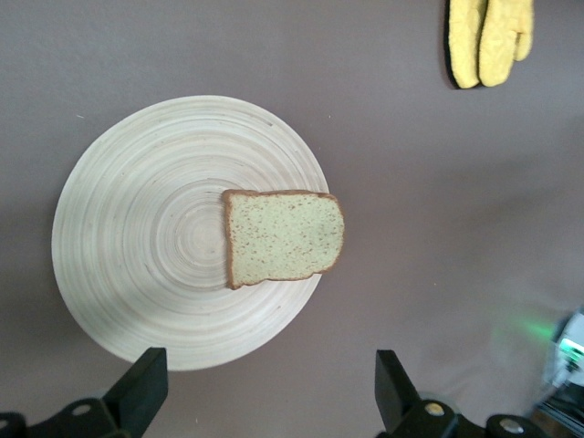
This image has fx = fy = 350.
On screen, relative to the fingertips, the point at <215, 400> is lower.
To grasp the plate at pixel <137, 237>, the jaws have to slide left.
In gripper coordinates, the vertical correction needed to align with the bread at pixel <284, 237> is 0.023m up.
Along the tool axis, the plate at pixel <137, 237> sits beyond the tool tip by 0.202m.
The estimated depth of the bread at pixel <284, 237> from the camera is 0.417m.
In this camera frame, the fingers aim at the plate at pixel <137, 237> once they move up.
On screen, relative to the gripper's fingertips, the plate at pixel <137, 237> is higher.
